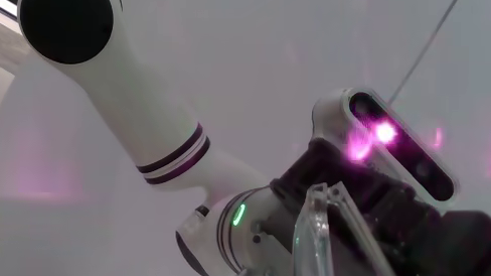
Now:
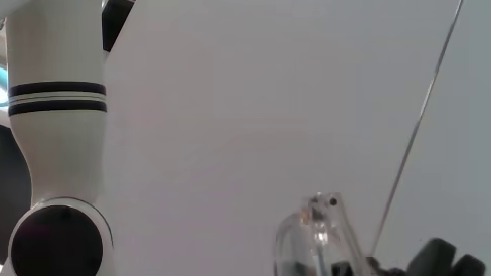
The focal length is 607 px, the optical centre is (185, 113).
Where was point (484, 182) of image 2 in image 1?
out of view
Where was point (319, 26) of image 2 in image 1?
out of view
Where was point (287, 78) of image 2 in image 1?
out of view
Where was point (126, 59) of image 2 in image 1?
out of view
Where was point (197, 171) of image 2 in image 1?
out of view
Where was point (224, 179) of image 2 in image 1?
out of view
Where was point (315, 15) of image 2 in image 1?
out of view
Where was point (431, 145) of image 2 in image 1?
out of view
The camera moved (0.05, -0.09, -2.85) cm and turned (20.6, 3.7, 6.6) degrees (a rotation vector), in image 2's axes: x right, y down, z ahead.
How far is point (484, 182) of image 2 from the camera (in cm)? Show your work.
Same point in image 1: out of view, so can't triangulate
Depth ≈ 69.5 cm
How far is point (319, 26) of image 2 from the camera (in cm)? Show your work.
Same point in image 1: out of view, so can't triangulate
Depth ≈ 75.3 cm
